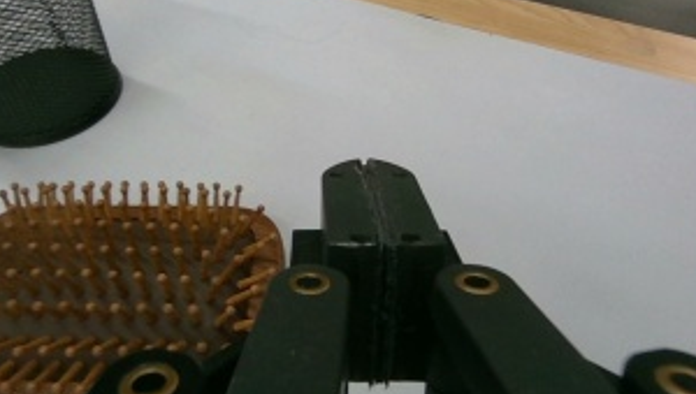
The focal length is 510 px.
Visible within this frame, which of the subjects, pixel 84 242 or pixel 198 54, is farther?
pixel 198 54

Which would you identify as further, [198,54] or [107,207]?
[198,54]

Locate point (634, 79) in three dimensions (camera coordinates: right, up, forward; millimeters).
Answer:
(168, 69, 301)

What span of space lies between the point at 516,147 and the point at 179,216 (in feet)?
0.549

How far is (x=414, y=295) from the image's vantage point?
7.5 centimetres

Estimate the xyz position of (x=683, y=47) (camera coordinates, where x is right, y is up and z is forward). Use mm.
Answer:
(238, 107, 364)

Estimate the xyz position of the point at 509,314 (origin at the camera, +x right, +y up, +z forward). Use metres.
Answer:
(0.019, -0.014, 0.062)

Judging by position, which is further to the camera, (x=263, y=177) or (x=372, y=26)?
(x=372, y=26)

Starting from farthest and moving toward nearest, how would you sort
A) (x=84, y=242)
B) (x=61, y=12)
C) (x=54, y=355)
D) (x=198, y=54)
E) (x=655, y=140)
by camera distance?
1. (x=198, y=54)
2. (x=655, y=140)
3. (x=61, y=12)
4. (x=84, y=242)
5. (x=54, y=355)

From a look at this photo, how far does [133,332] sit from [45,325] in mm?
31

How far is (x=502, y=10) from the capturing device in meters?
0.389

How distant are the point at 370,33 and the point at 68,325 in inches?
9.51

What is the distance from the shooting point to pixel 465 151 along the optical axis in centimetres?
25.6

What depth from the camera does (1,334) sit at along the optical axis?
169 mm

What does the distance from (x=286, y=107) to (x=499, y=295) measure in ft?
0.731

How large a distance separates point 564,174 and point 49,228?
0.228 meters

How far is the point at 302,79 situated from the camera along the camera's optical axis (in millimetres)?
290

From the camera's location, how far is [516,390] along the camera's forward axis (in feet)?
0.167

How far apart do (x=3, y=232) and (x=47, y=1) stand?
0.342ft

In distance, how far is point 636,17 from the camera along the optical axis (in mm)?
1540

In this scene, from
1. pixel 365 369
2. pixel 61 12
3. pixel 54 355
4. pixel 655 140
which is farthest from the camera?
pixel 655 140

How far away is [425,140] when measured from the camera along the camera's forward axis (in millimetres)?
261

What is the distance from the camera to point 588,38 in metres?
0.367
